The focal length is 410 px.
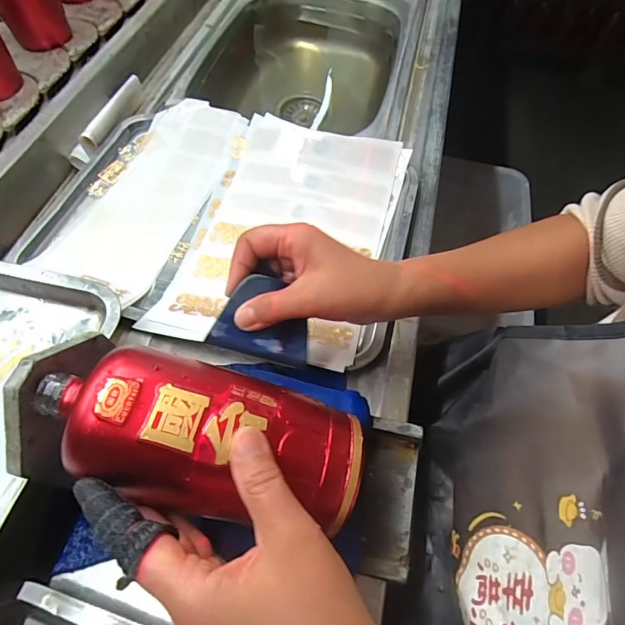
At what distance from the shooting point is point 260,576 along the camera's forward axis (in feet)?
0.582

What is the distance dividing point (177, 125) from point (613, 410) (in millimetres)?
549

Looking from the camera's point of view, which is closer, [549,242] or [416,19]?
[549,242]

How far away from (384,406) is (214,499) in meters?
0.169

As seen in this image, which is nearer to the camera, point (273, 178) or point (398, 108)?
point (273, 178)

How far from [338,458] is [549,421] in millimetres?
118

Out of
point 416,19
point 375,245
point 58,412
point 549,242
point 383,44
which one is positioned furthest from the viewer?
point 383,44

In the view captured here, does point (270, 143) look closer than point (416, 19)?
Yes

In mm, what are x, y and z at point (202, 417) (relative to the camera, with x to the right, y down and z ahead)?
(-59, 56, 217)

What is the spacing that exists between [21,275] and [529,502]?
1.363ft

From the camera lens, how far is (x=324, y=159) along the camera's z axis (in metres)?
0.488

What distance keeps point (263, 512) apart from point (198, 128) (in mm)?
487

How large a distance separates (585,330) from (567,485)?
3.18 inches

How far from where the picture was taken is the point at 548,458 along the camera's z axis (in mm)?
218

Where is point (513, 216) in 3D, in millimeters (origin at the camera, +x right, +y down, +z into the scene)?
(534, -256, 1080)

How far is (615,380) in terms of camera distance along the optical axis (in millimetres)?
192

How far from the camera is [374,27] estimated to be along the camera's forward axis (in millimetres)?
756

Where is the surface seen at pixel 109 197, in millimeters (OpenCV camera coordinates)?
(-238, -135, 477)

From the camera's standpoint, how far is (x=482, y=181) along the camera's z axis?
1123 millimetres

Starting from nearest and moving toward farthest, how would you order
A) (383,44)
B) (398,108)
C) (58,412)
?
1. (58,412)
2. (398,108)
3. (383,44)

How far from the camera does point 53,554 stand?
291 mm

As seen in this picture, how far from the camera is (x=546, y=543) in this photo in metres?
0.213

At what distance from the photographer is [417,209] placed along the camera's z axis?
0.451 m
